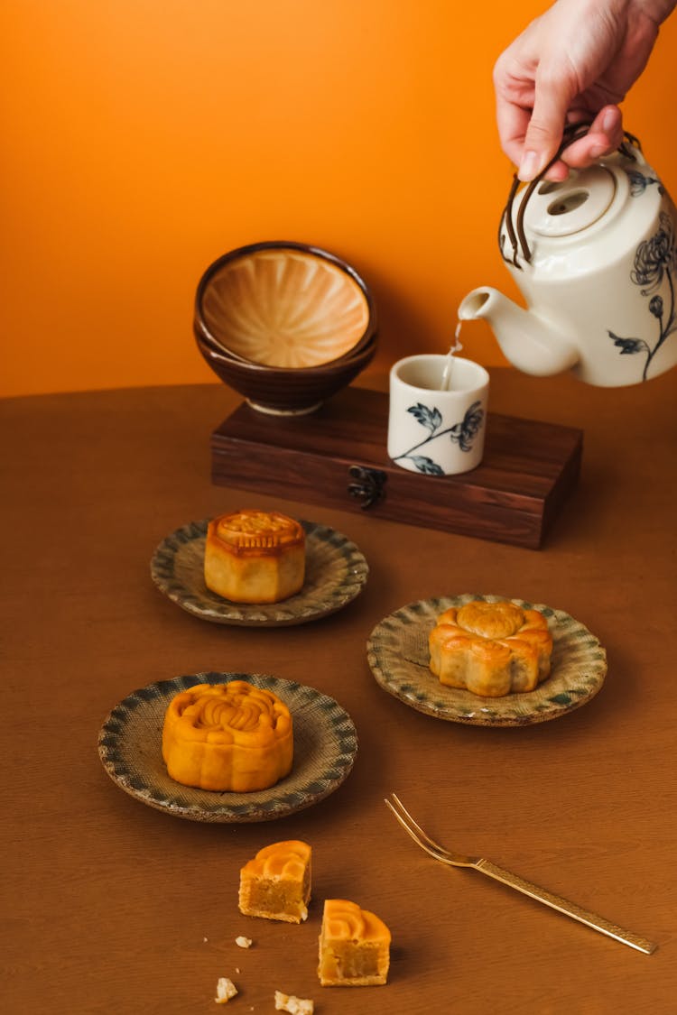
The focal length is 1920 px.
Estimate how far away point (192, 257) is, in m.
1.37
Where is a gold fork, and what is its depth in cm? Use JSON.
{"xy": [514, 880], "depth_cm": 87.7}
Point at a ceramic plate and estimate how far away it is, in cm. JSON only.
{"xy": [206, 805], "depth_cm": 90.4}
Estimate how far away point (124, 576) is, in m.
1.11
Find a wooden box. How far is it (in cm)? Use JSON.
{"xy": [388, 488], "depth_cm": 118.7}
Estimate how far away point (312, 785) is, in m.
0.91
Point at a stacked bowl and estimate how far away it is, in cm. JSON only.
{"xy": [284, 324], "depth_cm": 131.2}
